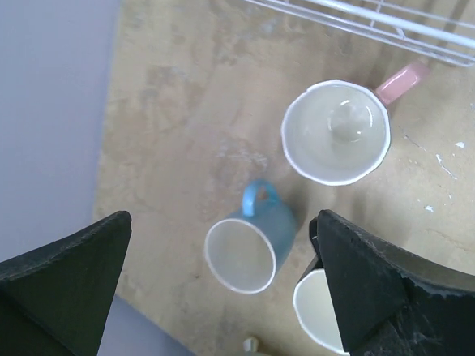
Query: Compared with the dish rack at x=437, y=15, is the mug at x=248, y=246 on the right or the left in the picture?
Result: Left.
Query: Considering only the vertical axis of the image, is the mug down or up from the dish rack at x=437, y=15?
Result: Down.
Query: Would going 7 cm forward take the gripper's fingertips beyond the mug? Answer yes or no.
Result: No.
